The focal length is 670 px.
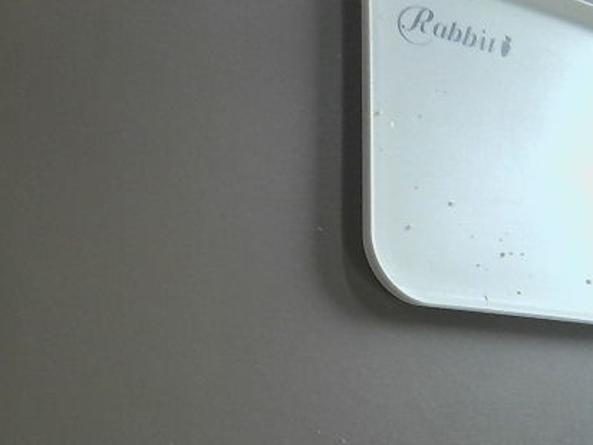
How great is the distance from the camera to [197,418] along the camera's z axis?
0.281 metres

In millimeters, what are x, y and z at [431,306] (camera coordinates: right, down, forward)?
(68, 42, 342)

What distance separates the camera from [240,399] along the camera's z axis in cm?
29.3

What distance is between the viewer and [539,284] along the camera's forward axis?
392 millimetres

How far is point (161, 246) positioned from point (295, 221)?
0.070 m

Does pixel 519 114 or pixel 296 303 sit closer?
pixel 296 303

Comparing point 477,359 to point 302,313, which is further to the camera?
point 477,359

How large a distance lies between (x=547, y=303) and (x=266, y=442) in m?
0.191

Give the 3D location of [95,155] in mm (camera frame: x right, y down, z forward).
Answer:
(-89, -30, 291)

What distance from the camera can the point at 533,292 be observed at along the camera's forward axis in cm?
38.8

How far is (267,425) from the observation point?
0.295 m

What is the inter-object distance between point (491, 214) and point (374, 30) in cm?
12.4

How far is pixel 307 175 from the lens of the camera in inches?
13.41

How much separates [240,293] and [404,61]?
0.175 metres

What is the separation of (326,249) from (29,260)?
14.1 cm

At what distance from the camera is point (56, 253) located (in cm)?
27.2

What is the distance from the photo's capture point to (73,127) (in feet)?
0.951

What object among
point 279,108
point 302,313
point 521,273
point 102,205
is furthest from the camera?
point 521,273

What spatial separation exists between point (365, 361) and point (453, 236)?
0.091 meters

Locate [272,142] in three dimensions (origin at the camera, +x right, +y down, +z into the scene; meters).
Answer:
(-0.012, -0.040, 0.336)

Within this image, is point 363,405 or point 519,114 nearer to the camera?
point 363,405

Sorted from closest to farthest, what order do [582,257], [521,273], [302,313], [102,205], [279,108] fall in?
[102,205] < [302,313] < [279,108] < [521,273] < [582,257]

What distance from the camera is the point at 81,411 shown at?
26.0 cm
